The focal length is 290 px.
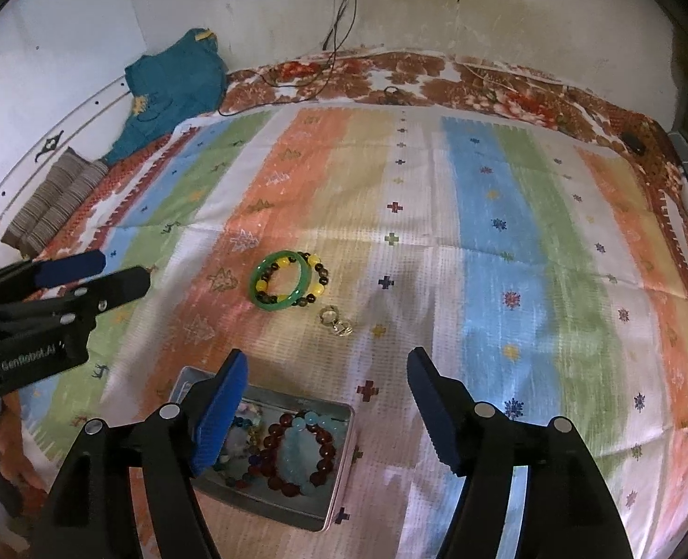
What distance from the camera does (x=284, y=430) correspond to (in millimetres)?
208

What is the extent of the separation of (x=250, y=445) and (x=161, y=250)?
11.70 inches

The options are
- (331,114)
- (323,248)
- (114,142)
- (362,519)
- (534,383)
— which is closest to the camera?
(362,519)

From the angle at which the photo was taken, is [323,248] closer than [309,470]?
No

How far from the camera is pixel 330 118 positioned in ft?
1.69

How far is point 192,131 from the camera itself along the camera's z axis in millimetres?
605

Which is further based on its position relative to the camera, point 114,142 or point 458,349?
point 114,142

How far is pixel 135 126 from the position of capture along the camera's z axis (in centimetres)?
61.0

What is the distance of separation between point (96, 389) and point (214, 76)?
37.06 inches

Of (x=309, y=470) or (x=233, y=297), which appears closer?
(x=309, y=470)

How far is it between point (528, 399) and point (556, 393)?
3.4cm

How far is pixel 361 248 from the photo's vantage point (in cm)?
31.4

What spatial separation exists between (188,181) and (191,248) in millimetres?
195

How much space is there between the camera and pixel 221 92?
685 mm

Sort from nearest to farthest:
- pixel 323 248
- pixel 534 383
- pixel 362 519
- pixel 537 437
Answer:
pixel 537 437 → pixel 362 519 → pixel 534 383 → pixel 323 248

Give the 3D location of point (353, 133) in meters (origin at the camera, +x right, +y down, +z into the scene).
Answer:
(0.018, -0.262, 0.468)

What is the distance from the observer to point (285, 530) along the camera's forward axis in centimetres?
15.3

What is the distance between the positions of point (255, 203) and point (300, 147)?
0.15 m

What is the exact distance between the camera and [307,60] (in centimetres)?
69.7

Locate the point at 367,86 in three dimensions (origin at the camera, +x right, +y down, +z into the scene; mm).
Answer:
(62, -478, 595)

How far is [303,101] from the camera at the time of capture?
0.59m

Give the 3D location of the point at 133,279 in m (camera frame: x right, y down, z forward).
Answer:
(-0.116, -0.001, 0.127)

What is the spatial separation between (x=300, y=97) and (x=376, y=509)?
78.1 cm
